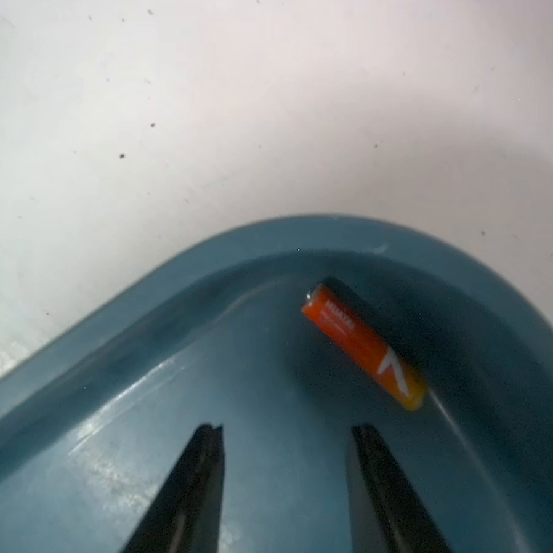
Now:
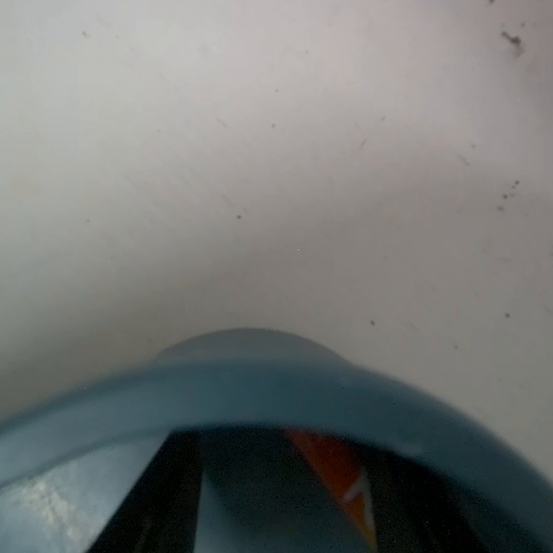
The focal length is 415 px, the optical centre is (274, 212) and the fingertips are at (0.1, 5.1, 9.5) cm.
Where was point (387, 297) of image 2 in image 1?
[494, 213]
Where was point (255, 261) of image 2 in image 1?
[389, 182]
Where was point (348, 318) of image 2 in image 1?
[463, 229]
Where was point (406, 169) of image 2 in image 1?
[511, 110]
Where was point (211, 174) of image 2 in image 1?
[354, 112]
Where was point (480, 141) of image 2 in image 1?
out of view
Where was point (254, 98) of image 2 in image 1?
[388, 52]
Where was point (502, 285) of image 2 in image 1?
out of view
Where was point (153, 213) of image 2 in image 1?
[309, 142]
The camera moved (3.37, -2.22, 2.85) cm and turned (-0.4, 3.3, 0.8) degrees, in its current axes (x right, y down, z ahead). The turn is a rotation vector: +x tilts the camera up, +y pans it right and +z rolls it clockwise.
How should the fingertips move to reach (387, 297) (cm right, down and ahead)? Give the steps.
Match in image 1: (494, 213)
Lens distortion: small
With the camera's turn undone = (494, 213) rotated by (0.4, -3.3, -0.8) degrees = (464, 207)
Shift in y = 207 - 297 = -90 px
Pixels from centre = 207 - 212 = -5 px
Depth = (focal length * move down - pixels from centre * move ahead) / shift = (415 * (-2.22) - (-5) * 2.85) / (-90) = (-921.3 - (-14.25)) / (-90) = -907.05 / (-90) = 10.1 cm
Right of the camera: about 2.7 cm
Down from the camera: about 1.9 cm
Offset = (right, down, depth) - fingertips = (2.7, 1.9, 10.1) - (0.1, 5.1, 9.5) = (2.6, -3.2, 0.6) cm
Between the fingers? no
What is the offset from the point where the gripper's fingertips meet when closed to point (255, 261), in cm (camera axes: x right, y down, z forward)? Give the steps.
Match in image 1: (389, 182)
Lens distortion: small
With the camera's turn undone = (389, 182) rotated by (0.4, -3.3, -0.8) degrees = (363, 178)
Shift in x = 363 - 255 = 108 px
Pixels from centre = 363 - 274 = 89 px
Depth = (focal length * move right - pixels from centre * move ahead) / shift = (415 * 3.37 - 89 * 2.85) / 108 = (1398.55 - 253.65) / 108 = 1144.9 / 108 = 10.6 cm
Right of the camera = (x - centre x) * depth / focal length = (255 - 274) * 10.6 / 415 = -0.5 cm
Down from the camera = (y - centre y) * depth / focal length = (261 - 212) * 10.6 / 415 = 1.3 cm
Offset = (right, down, depth) - fingertips = (-0.5, 1.3, 10.6) - (0.1, 5.1, 9.5) = (-0.6, -3.8, 1.1) cm
Between the fingers? no
